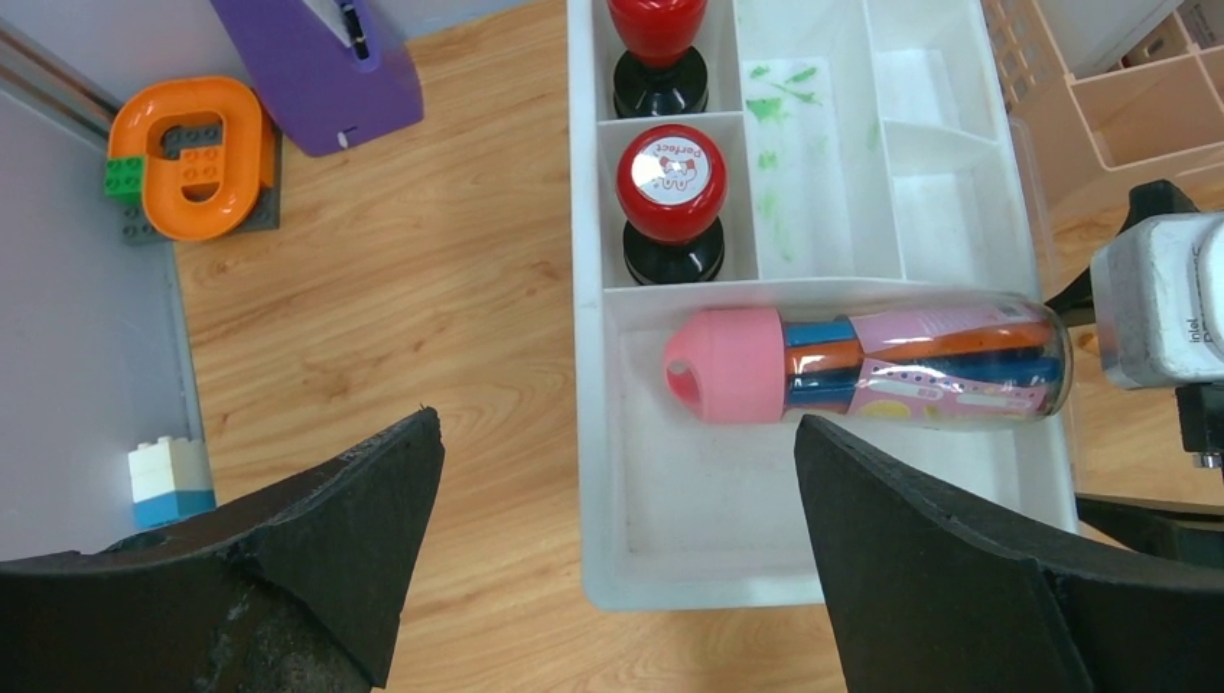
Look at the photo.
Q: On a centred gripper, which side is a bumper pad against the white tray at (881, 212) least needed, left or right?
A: Left
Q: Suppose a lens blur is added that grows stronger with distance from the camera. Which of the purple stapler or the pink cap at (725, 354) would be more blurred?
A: The purple stapler
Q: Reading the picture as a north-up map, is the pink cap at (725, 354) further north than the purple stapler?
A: No
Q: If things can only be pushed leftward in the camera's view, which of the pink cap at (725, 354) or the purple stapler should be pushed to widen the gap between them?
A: The purple stapler
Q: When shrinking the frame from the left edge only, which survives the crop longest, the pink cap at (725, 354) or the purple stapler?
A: The pink cap
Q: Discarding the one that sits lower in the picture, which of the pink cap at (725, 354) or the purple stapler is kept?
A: The purple stapler
